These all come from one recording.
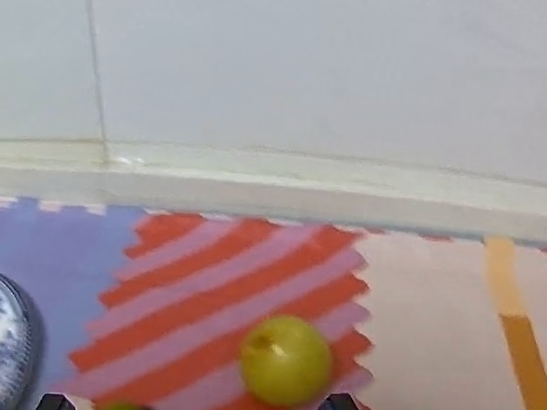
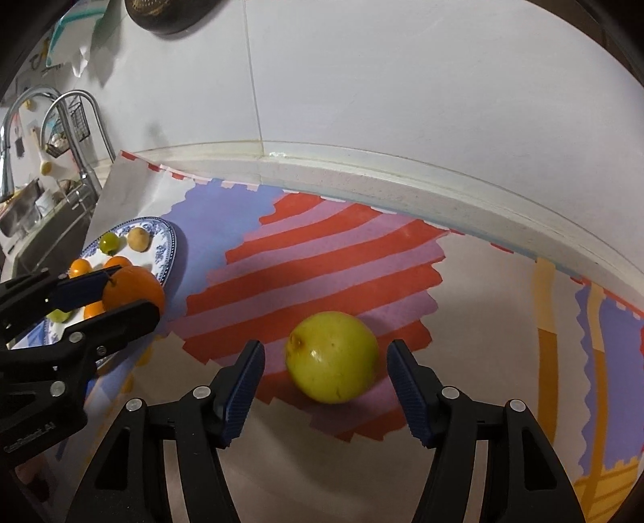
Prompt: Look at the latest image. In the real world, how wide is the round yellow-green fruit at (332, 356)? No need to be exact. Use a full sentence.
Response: Width-wise, the round yellow-green fruit at (332, 356) comes in at 2 inches.

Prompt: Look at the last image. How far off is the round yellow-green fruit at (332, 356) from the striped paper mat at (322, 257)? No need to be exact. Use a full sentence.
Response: The distance separating the striped paper mat at (322, 257) and the round yellow-green fruit at (332, 356) is roughly 4 inches.

